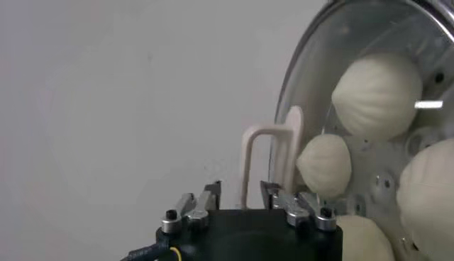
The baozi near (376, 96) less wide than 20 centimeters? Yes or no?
Yes
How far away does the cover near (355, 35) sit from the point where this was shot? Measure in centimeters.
Approximately 23 centimeters
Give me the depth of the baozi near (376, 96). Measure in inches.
Approximately 8 inches
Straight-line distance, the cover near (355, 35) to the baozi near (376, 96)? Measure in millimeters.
Approximately 75 millimeters
